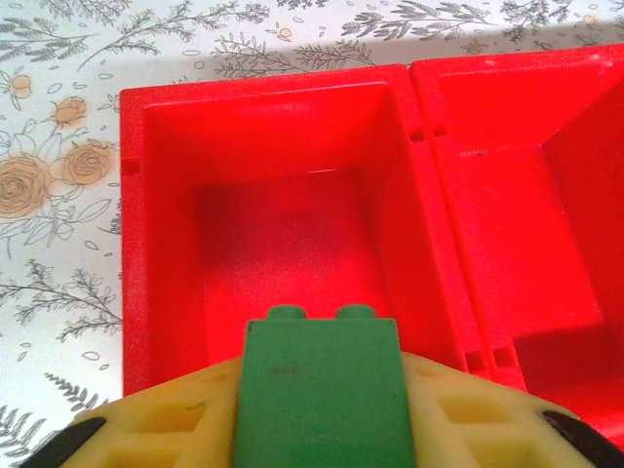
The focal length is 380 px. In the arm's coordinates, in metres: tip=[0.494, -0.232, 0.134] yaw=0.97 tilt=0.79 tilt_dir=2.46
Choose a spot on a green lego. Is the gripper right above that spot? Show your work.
Green lego: at (324, 397)
Going straight down, the gripper lands at: (322, 373)
Gap right in the picture ≈ -0.002 m
Gap up in the picture ≈ -0.004 m
Picture right, in the arm's axes = (cos(yaw), sin(yaw)) = (cos(0.97), sin(0.97)) = (0.565, 0.825)
Picture up, in the arm's axes = (-sin(yaw), cos(yaw)) = (-0.825, 0.565)
Move = gap right × picture right + gap up × picture up = -0.002 × (0.565, 0.825) + (-0.004) × (-0.825, 0.565) = (0.002, -0.004) m
Target = tip + move = (0.494, -0.232) + (0.002, -0.004) = (0.496, -0.236) m
Length of the move = √(0.002² + (-0.004)²) = 0.004 m
Lined up (within 0.02 m)? 0.004 < 0.02, so yes
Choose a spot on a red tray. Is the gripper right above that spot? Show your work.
Red tray: at (445, 194)
Going straight down, the gripper lands at: (322, 373)
Gap right in the picture ≈ 0.051 m
Gap up in the picture ≈ 0.064 m
Picture right, in the arm's axes = (cos(yaw), sin(yaw)) = (cos(0.97), sin(0.97)) = (0.565, 0.825)
Picture up, in the arm's axes = (-sin(yaw), cos(yaw)) = (-0.825, 0.565)
Move = gap right × picture right + gap up × picture up = 0.051 × (0.565, 0.825) + 0.064 × (-0.825, 0.565) = (-0.024, 0.078) m
Target = tip + move = (0.494, -0.232) + (-0.024, 0.078) = (0.470, -0.154) m
Length of the move = √((-0.024)² + 0.078²) = 0.082 m
Lined up (within 0.02 m)? 0.082 ≥ 0.02, so no
